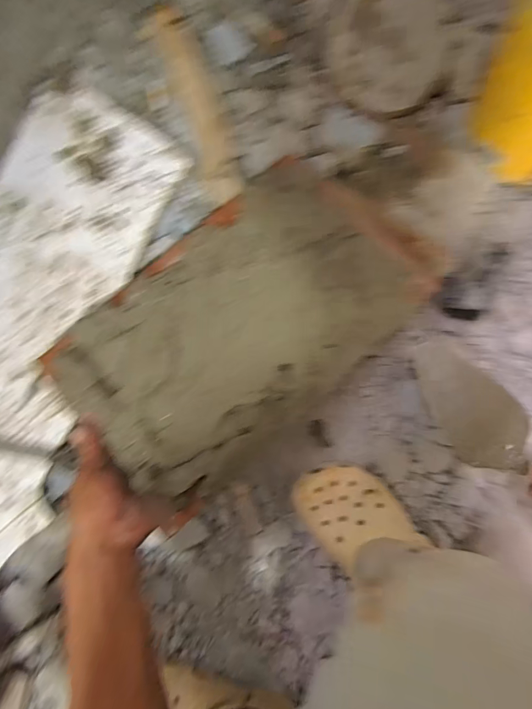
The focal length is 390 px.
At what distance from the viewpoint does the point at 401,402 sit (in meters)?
0.53

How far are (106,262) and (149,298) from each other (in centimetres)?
9.0

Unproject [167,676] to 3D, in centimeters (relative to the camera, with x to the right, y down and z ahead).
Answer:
(-13.0, 42.8, 51.9)

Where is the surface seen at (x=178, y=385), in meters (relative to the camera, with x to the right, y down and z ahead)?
(-0.093, 0.033, 0.418)

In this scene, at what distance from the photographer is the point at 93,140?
18.92 inches

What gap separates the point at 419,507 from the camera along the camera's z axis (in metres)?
0.53

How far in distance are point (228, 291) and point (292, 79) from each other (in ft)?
1.02

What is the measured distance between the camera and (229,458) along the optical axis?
0.40 metres

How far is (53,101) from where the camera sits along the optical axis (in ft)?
1.56

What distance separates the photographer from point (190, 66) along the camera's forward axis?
0.48 meters

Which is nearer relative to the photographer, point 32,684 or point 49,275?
point 49,275

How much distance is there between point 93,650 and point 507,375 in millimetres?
541

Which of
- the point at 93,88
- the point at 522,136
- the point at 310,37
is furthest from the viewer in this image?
the point at 310,37

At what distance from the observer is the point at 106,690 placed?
294mm

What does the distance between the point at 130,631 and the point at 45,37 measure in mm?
616

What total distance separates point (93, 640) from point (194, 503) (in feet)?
0.43

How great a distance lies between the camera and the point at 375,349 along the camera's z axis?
522 millimetres

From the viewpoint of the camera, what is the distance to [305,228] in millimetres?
440

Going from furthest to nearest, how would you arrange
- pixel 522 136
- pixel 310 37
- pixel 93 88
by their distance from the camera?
pixel 310 37, pixel 93 88, pixel 522 136

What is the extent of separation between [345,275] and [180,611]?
20.14 inches

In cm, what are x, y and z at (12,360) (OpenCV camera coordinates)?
(-32.7, 0.8, 50.4)

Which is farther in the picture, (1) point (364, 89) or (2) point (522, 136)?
(1) point (364, 89)
